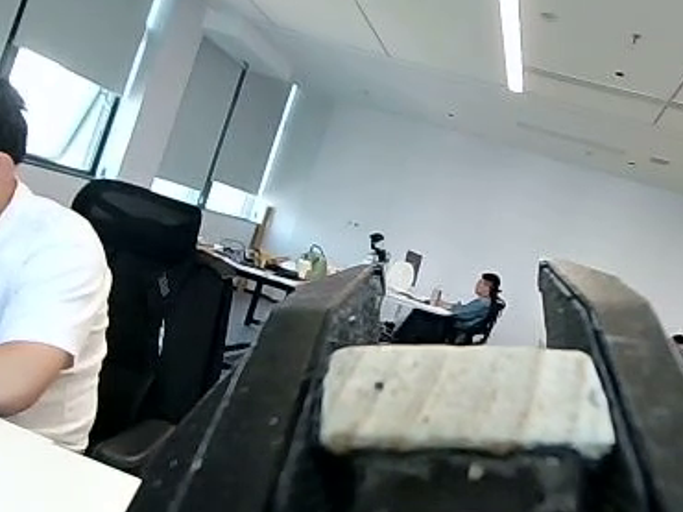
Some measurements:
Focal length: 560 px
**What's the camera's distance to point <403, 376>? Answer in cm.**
6.4 centimetres

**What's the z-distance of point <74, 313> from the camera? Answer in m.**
1.012 metres

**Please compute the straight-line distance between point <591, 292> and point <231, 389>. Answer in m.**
0.047 metres

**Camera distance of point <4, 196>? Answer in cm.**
105.6 centimetres

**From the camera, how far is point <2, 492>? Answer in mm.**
712 millimetres

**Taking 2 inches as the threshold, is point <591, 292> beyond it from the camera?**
yes

